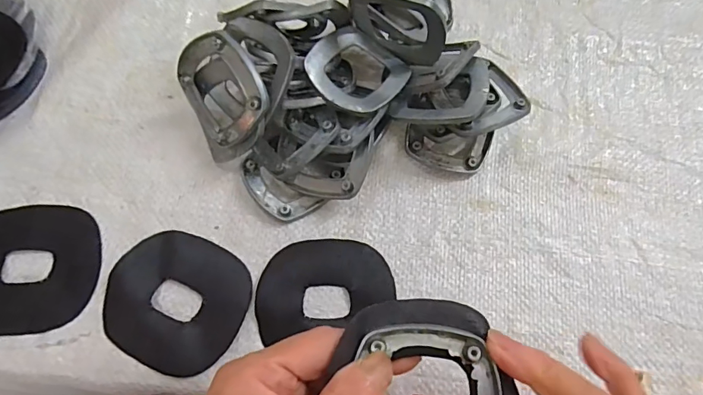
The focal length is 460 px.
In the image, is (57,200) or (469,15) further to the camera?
(469,15)

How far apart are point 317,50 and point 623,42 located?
0.230 meters

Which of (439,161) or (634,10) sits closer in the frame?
(439,161)

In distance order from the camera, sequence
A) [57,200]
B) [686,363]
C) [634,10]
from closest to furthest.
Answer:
[686,363] → [57,200] → [634,10]

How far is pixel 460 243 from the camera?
0.294 m

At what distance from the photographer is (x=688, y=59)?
0.331m

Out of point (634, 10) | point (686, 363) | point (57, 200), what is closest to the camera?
point (686, 363)

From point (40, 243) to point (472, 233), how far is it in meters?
0.268

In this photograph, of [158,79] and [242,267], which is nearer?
[242,267]

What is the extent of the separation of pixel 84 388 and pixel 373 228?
19.6cm

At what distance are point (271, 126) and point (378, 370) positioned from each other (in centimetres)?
17.6

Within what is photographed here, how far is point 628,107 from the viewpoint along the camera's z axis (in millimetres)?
321

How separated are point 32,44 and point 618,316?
1.406 feet

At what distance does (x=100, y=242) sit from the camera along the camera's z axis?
0.970ft

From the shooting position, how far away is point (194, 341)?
274 mm

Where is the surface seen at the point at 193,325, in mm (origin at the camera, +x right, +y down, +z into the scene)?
(-92, 75, 278)

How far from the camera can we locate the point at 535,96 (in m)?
0.325

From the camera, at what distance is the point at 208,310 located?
0.920ft

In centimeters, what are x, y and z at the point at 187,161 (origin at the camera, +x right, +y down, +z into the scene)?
(-10.7, -2.4, 31.4)

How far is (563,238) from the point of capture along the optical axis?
29.3 centimetres

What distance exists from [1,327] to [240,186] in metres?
0.155

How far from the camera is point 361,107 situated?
281mm

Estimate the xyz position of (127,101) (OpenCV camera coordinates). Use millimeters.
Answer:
(-152, -66, 329)
